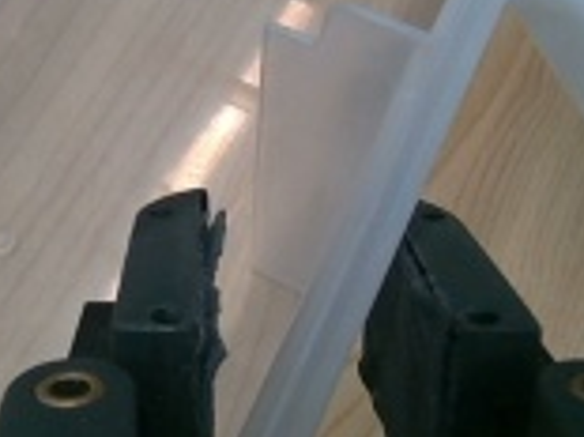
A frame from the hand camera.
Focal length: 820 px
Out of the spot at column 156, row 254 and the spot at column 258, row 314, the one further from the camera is the spot at column 258, row 314.
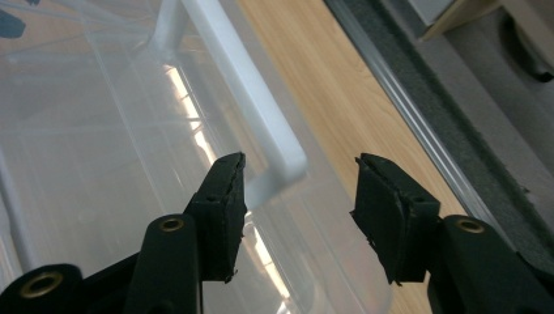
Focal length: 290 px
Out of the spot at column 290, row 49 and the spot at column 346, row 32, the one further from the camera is the spot at column 346, row 32.
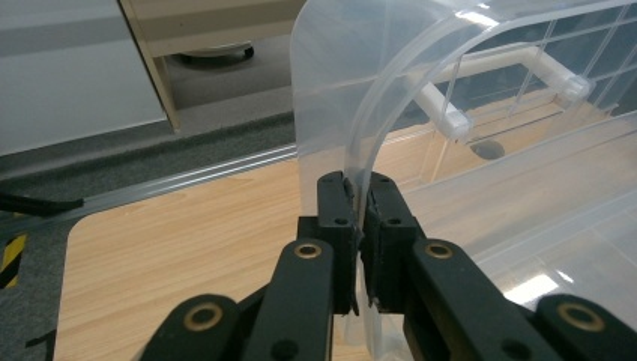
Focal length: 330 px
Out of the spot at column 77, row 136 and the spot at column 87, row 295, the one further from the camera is the spot at column 77, row 136.
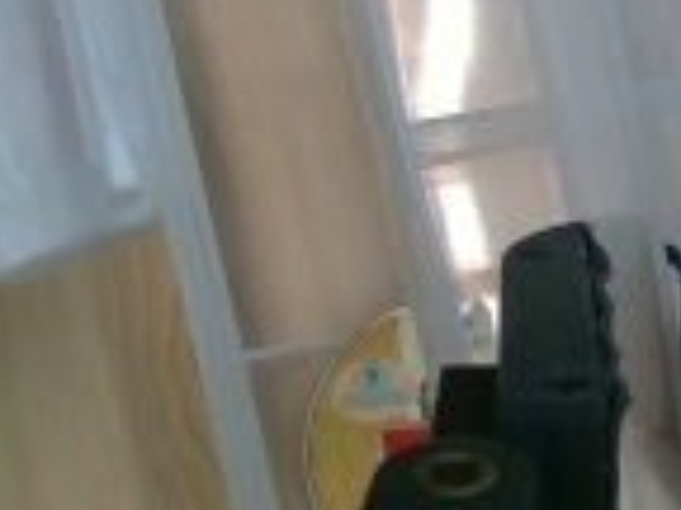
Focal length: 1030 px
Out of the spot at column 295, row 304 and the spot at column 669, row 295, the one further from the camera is the spot at column 295, row 304.
